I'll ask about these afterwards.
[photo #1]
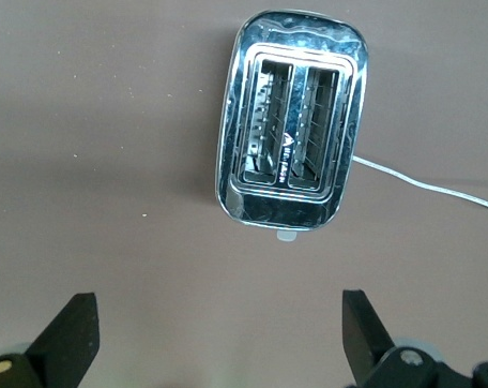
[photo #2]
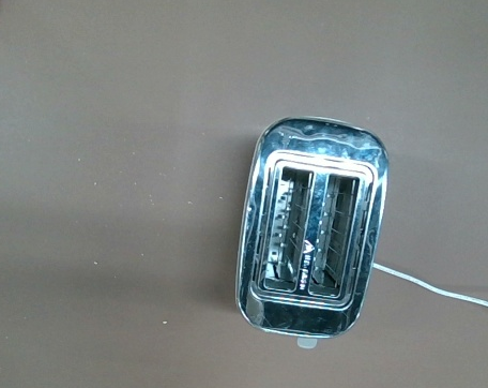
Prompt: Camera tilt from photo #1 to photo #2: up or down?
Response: up

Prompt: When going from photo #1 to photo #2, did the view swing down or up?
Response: up

